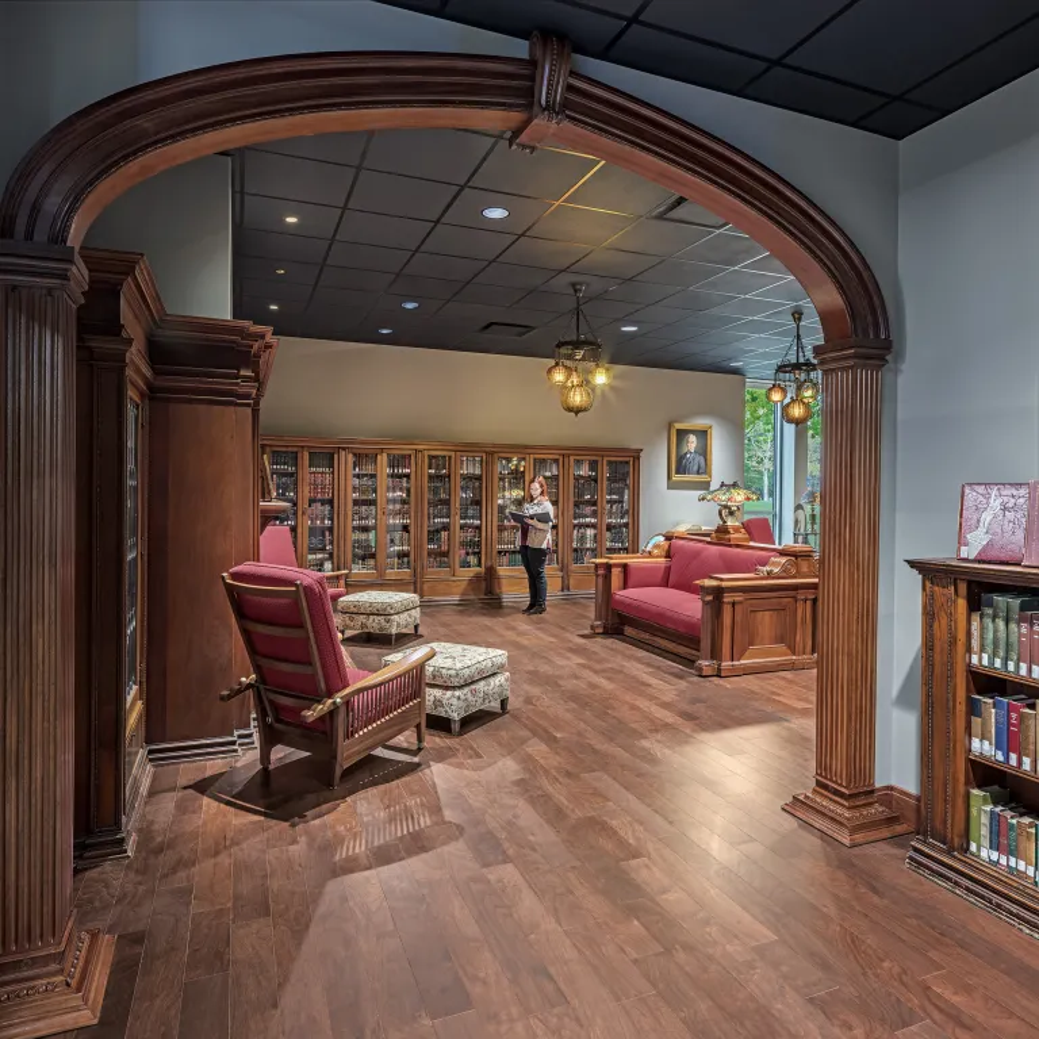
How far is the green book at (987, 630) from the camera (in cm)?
281.6
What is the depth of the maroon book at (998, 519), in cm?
288.9
